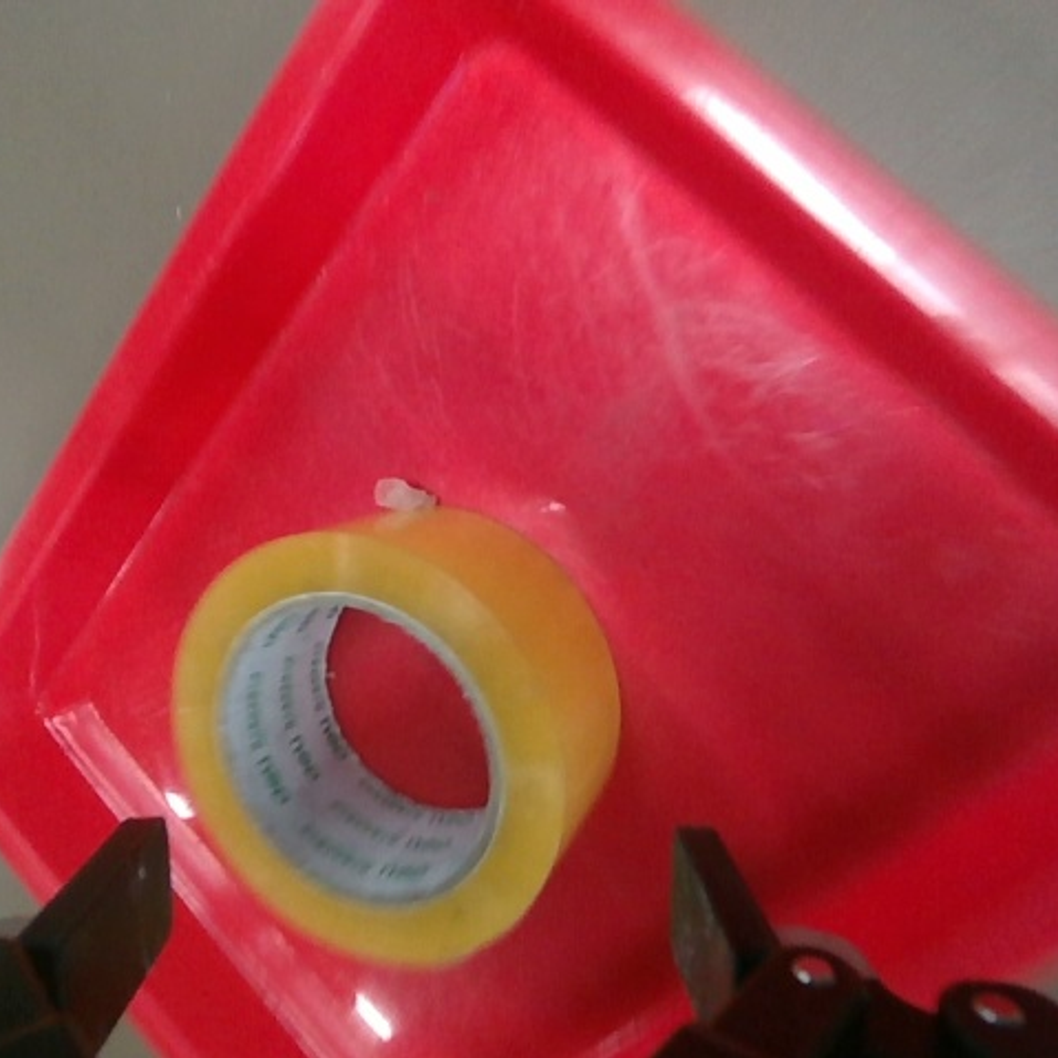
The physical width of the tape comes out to 11.2 centimetres.
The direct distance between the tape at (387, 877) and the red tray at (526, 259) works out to 16.6 centimetres.
